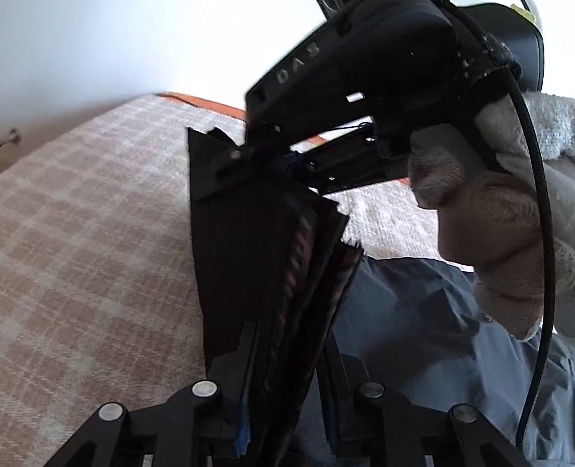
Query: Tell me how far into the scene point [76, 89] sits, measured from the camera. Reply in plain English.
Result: 0.501 metres from the camera.
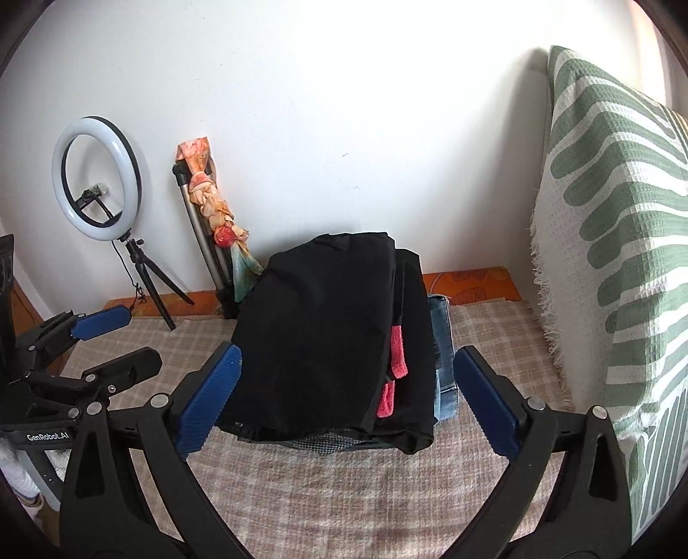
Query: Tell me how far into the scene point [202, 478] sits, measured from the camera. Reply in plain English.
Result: 0.246 metres from the camera.
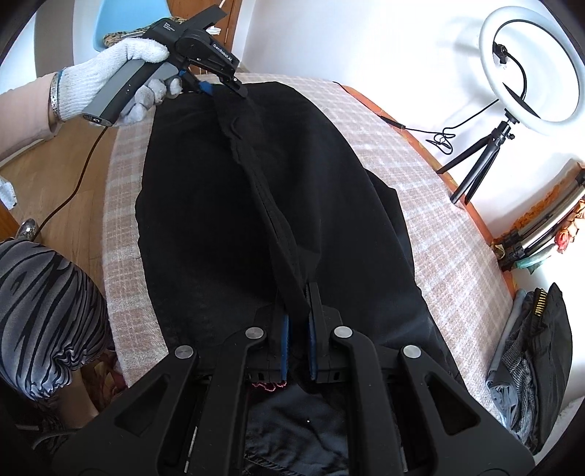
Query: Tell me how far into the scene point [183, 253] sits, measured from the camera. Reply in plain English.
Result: 0.163 metres from the camera.
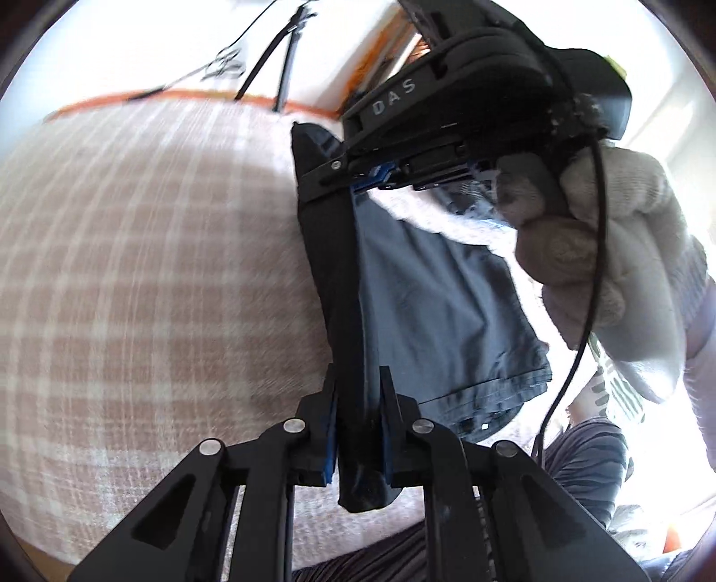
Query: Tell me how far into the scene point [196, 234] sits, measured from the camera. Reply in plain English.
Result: 0.207 metres from the camera.
